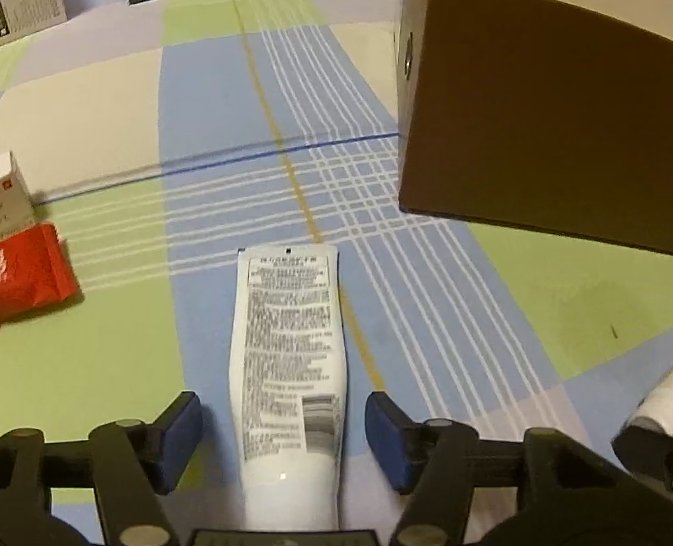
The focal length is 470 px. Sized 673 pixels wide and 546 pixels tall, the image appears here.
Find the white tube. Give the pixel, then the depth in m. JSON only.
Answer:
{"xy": [287, 365], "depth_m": 0.164}

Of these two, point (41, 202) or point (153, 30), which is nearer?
point (41, 202)

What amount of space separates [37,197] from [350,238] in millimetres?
183

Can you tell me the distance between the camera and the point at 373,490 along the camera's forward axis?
0.15 metres

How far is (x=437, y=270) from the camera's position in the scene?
8.53 inches

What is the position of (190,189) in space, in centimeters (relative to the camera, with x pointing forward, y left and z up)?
(24.3, 7.7, 4.5)

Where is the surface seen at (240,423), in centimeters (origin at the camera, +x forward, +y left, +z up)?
(14.9, 3.1, -5.0)

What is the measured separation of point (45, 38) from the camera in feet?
1.25

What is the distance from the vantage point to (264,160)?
0.26 metres

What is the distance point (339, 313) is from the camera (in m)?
0.19

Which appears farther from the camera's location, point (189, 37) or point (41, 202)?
point (189, 37)

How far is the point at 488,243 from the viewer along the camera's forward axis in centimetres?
23.0

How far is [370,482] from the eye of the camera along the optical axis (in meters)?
0.15

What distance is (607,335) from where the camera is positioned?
198 millimetres

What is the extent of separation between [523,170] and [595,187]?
4.1 cm

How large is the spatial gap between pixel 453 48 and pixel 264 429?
15.6cm

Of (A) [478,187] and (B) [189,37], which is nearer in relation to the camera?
(A) [478,187]

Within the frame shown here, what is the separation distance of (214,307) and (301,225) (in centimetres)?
6.2
